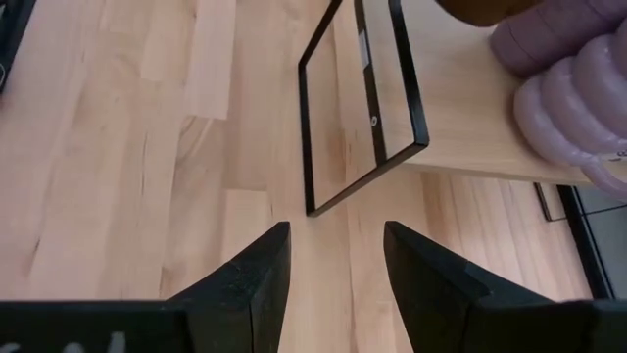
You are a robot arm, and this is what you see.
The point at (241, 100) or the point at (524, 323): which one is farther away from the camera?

The point at (241, 100)

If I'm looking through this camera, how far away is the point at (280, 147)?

~0.359 meters

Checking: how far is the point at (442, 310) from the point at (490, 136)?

~0.252 meters

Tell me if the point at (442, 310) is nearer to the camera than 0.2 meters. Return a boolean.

True

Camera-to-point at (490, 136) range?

~0.276 meters

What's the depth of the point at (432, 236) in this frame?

~0.390 meters

